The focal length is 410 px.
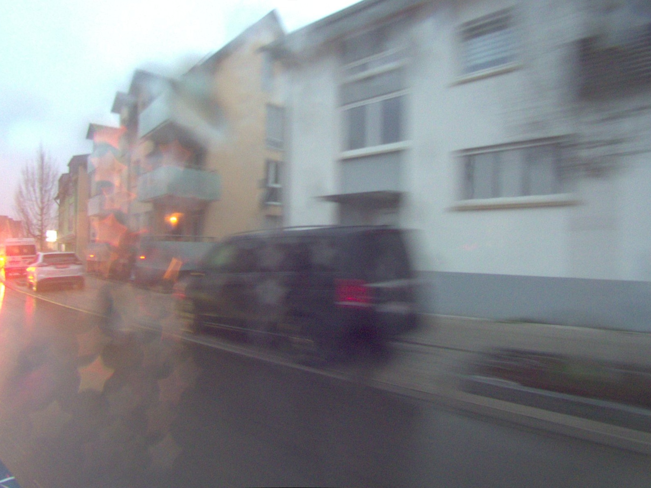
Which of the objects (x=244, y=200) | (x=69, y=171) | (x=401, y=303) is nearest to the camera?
(x=401, y=303)

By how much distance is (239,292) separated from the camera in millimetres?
6439

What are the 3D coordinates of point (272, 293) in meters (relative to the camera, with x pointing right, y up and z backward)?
(-0.80, -0.73, -6.08)

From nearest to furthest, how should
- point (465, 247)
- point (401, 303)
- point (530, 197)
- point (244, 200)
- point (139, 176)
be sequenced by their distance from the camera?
point (401, 303) < point (530, 197) < point (465, 247) < point (244, 200) < point (139, 176)

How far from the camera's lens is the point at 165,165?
15.3 m

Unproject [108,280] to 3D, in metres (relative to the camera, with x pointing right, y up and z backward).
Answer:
(-12.28, -2.01, -22.15)

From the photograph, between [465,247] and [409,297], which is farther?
[465,247]

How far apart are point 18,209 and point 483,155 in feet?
73.2

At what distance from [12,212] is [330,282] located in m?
22.8

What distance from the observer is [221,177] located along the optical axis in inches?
705

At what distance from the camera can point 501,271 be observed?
28.6 ft

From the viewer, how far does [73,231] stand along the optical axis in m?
30.2

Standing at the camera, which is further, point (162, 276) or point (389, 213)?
point (162, 276)

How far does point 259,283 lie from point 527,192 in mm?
5824

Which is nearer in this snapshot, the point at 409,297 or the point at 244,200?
the point at 409,297

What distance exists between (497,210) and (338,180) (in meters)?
4.23

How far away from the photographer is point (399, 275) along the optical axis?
5.52 meters

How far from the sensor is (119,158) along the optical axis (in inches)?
906

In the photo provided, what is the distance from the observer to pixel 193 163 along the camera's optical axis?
751 inches

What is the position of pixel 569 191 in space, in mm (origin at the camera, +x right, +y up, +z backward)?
(4627, 971, -8105)

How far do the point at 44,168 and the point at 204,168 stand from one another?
10272 millimetres

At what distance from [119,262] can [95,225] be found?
333 inches

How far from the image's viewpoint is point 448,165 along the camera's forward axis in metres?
9.39
